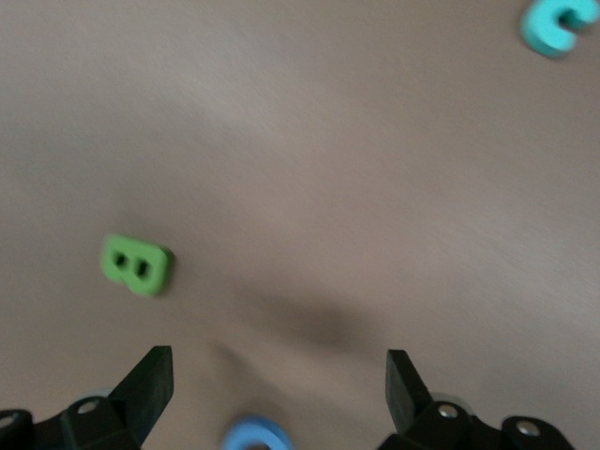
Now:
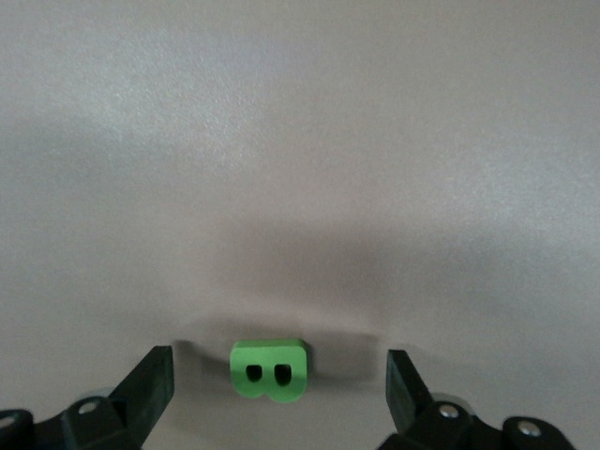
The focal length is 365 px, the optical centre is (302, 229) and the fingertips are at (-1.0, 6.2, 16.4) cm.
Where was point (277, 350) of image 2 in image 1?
[142, 247]
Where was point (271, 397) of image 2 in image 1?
[128, 286]
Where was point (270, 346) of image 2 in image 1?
[136, 240]
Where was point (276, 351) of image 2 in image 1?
[140, 247]
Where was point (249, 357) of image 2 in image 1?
[117, 244]
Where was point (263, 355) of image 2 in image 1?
[129, 247]
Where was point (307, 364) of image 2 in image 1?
[166, 268]
